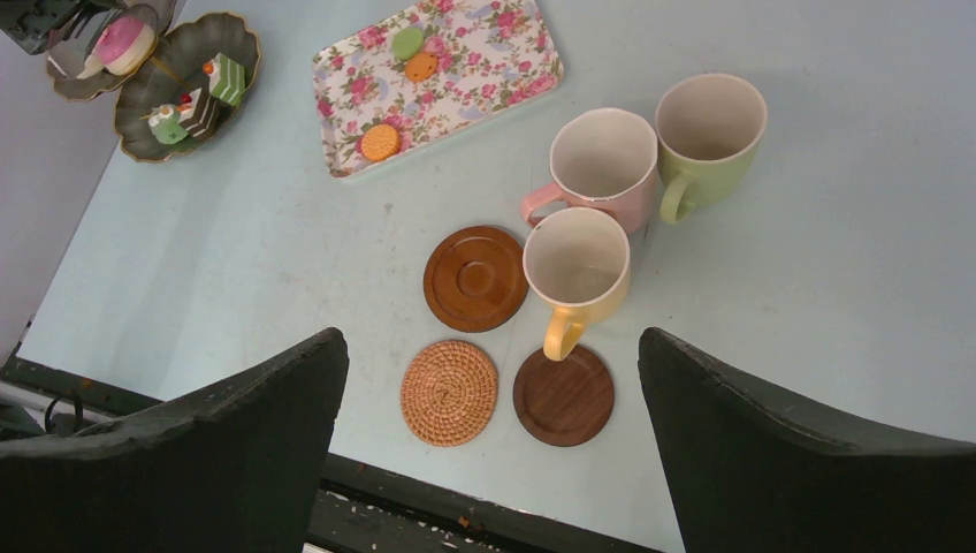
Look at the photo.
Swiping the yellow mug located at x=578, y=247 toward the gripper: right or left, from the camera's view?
left
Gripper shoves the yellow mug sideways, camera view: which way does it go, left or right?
right
